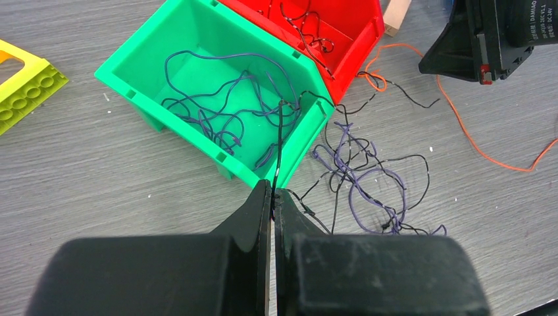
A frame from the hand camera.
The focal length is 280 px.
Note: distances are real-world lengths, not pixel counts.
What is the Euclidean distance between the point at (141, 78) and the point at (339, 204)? 23.2 cm
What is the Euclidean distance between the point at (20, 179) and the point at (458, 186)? 46.0 cm
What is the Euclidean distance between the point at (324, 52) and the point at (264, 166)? 16.0 cm
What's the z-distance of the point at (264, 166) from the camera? 29.8 cm
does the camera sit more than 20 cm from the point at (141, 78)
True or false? True
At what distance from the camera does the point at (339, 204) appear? 30.2 cm
